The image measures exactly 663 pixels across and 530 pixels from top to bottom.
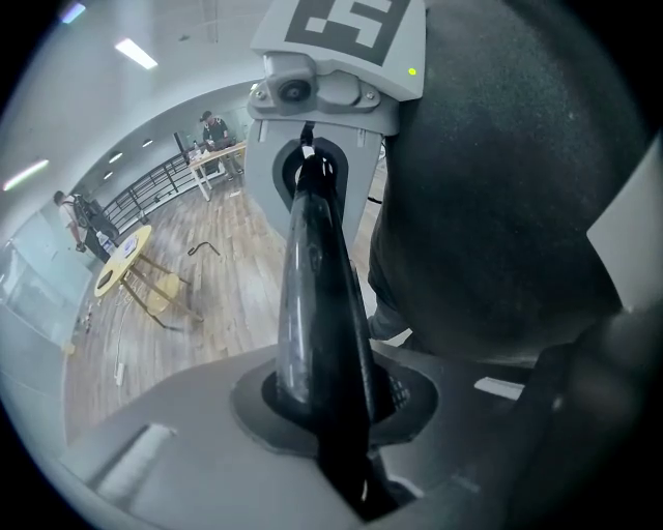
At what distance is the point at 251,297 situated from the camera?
1125 millimetres

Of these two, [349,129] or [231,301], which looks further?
[231,301]

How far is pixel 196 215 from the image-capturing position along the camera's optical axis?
2.089 meters

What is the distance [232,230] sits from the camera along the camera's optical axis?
1705 millimetres

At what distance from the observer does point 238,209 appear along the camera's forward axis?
2004 mm

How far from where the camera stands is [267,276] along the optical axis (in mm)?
1233

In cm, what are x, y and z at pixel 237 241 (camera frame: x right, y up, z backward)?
(-100.2, 20.9, -155.7)

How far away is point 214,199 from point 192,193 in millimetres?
1459

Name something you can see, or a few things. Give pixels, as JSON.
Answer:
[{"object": "tube", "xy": [319, 300]}]

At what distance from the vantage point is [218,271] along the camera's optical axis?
131.5cm

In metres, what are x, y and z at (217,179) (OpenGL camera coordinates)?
(-2.818, 2.040, -3.156)

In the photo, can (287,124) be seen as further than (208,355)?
No

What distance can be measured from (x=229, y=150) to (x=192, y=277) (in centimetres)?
215.6

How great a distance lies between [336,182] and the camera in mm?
99

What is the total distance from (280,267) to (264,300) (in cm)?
31.0

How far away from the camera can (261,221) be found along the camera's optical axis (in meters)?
1.745

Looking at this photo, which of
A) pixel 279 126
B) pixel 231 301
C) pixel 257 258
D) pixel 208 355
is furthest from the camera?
pixel 257 258

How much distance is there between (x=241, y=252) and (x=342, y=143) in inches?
64.13
